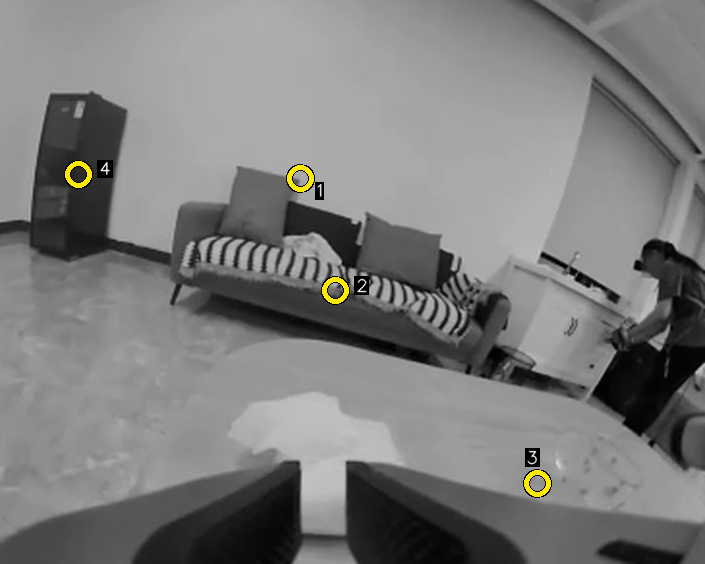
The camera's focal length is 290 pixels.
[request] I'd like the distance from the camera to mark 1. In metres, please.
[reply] 1.78 m
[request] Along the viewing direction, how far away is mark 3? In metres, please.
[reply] 0.28 m
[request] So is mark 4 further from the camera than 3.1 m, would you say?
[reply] no
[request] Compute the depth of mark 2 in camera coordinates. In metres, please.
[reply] 1.28 m
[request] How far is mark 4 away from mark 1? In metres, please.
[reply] 1.37 m
